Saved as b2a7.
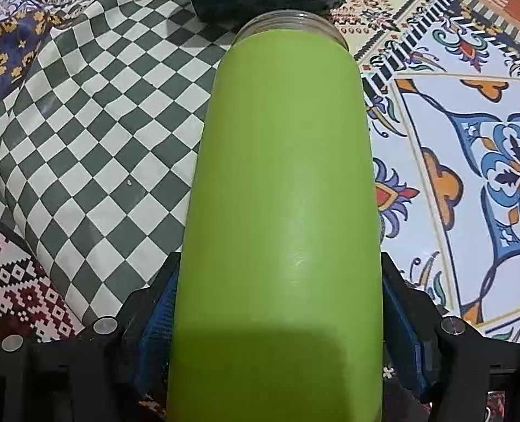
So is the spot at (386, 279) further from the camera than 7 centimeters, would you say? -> Yes
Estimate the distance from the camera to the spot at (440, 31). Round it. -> By my estimate, the spot at (440, 31) is 19 centimeters from the camera.
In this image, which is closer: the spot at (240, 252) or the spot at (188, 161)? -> In the depth comparison of the spot at (240, 252) and the spot at (188, 161), the closer one is the spot at (240, 252).
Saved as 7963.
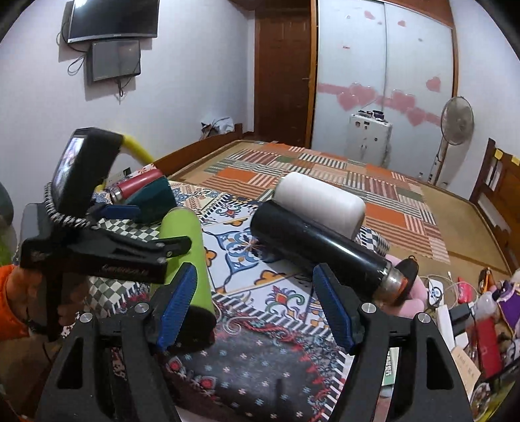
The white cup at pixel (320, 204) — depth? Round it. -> The white cup at pixel (320, 204) appears at a camera distance of 28 centimeters.
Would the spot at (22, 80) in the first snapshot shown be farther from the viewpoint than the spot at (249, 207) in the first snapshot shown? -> Yes
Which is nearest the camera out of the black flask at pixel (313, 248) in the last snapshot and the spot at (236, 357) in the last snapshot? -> Comparing the black flask at pixel (313, 248) in the last snapshot and the spot at (236, 357) in the last snapshot, the smaller distance from the camera belongs to the spot at (236, 357) in the last snapshot.
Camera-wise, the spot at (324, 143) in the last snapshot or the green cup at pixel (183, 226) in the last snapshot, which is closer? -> Weighing the spot at (324, 143) in the last snapshot against the green cup at pixel (183, 226) in the last snapshot for camera distance, the nearer is the green cup at pixel (183, 226) in the last snapshot.
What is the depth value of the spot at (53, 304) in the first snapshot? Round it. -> Relative to the camera, the spot at (53, 304) in the first snapshot sits at a depth of 22 centimeters.
